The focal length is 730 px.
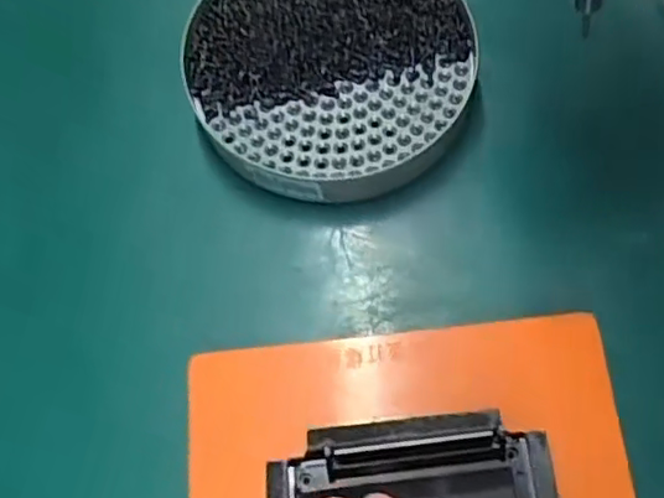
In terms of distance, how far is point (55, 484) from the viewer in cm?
25.8

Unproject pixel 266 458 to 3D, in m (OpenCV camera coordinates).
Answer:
(-0.020, 0.067, 0.236)

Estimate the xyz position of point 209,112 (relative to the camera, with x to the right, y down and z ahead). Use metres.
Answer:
(-0.047, -0.054, 0.293)

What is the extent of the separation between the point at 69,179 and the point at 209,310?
9.1cm

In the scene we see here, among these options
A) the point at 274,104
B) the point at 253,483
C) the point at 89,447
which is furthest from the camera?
the point at 274,104

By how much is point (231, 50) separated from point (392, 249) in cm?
10.2

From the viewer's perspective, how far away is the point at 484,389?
24.0 centimetres

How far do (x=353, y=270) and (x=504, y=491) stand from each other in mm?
97

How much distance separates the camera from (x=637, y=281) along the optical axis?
0.875 feet

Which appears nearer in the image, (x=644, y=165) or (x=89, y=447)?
(x=89, y=447)

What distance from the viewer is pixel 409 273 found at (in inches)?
10.81

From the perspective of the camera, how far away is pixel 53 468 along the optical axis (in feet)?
0.852

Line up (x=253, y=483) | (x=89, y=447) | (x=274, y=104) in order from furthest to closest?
(x=274, y=104)
(x=89, y=447)
(x=253, y=483)

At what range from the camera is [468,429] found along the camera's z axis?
0.768 ft

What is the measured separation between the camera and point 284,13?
29.9cm

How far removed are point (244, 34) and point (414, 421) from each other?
0.545 ft

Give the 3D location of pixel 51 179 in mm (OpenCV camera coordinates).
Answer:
(-116, -29, 319)

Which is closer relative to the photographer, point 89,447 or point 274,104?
point 89,447

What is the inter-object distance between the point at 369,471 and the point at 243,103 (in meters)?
0.148

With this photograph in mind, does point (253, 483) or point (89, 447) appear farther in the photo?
point (89, 447)

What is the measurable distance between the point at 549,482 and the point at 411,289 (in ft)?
0.276

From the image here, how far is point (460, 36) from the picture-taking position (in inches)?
11.57

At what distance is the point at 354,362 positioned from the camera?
245mm
